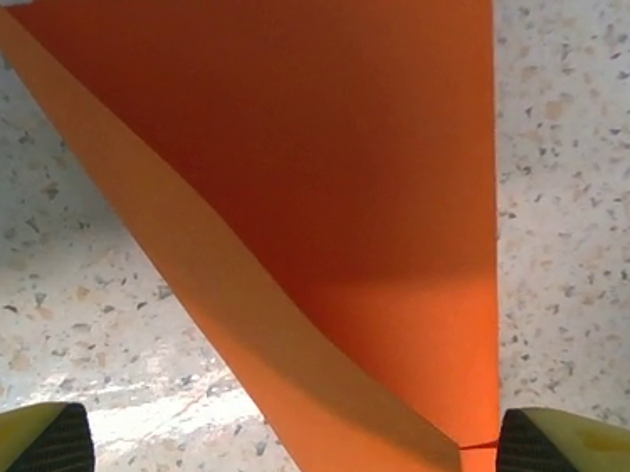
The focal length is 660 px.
From the lens, point column 118, row 398 is about 0.13m away.
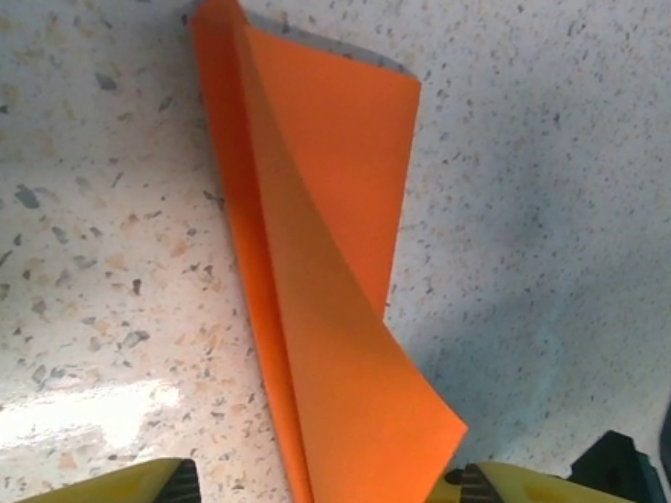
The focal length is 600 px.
From the lens, point column 224, row 37 is about 0.13m away.
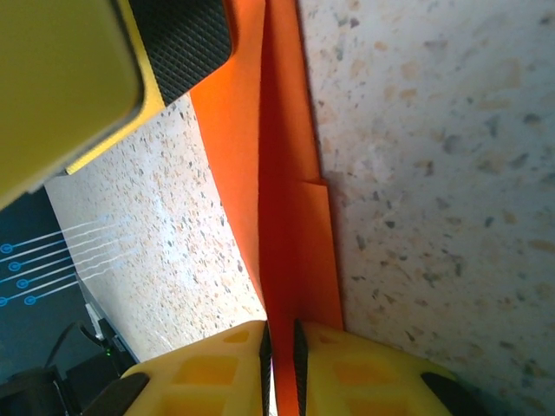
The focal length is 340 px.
From the lens, point column 19, row 183 is about 0.03m away.
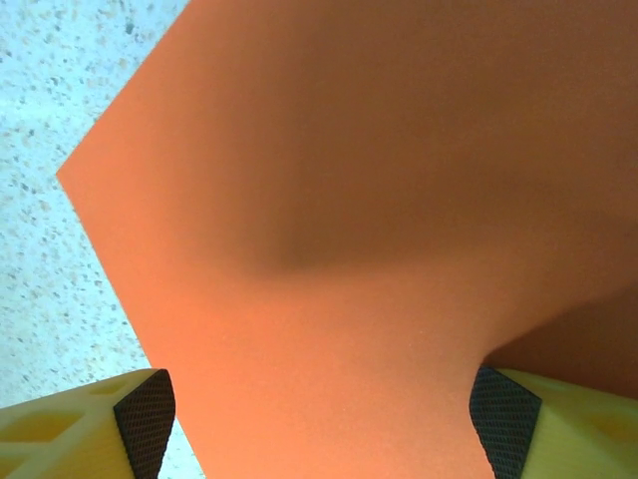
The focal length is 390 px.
From the lens, point column 402, row 431 is about 0.11m away.
